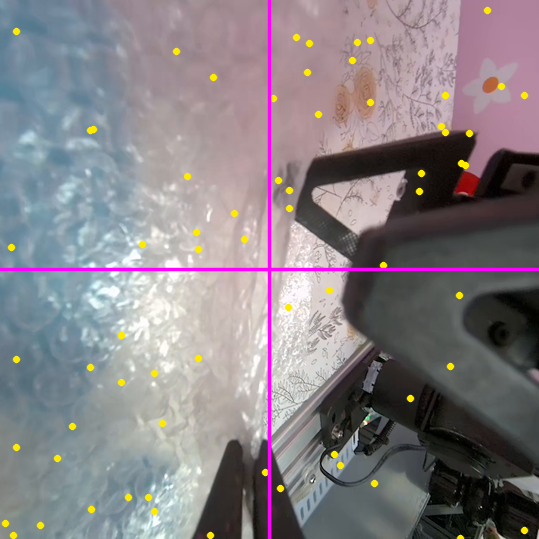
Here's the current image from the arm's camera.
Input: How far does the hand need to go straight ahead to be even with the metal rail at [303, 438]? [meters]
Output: 0.134 m
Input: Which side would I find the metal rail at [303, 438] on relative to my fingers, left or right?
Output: right
